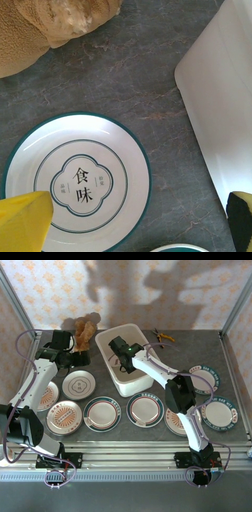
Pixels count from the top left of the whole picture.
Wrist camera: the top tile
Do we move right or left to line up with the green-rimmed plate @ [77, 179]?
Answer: left
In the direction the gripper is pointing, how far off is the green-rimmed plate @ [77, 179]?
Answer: 13.9 cm
